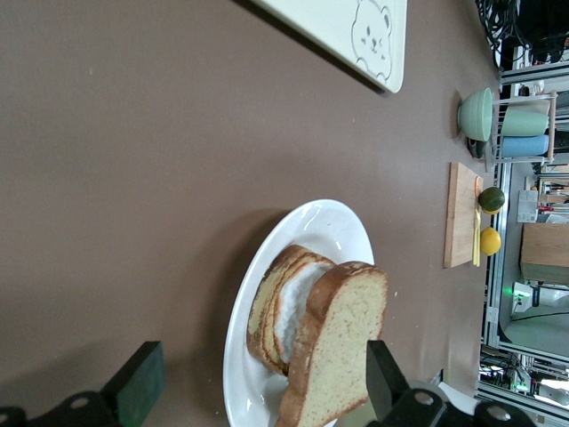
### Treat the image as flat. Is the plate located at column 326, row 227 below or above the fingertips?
above

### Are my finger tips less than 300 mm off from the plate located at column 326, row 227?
yes

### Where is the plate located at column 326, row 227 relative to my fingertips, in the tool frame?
right by 46 mm; up by 39 mm; forward by 159 mm

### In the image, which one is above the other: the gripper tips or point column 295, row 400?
the gripper tips

